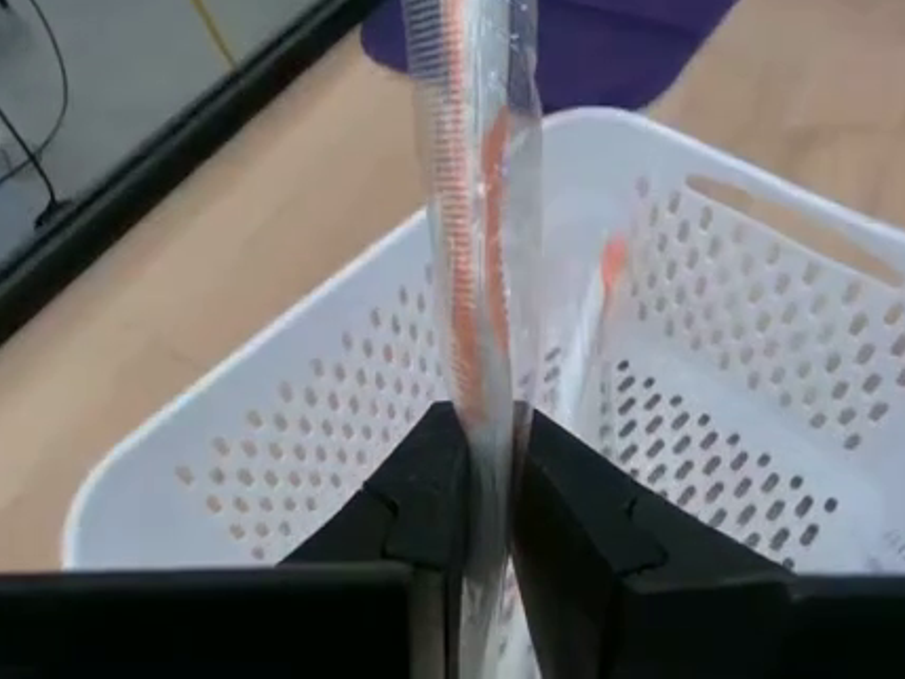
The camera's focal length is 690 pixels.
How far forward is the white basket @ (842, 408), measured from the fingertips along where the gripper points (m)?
0.09 m

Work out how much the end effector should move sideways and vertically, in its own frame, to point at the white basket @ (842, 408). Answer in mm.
Right by 119 mm, down by 43 mm

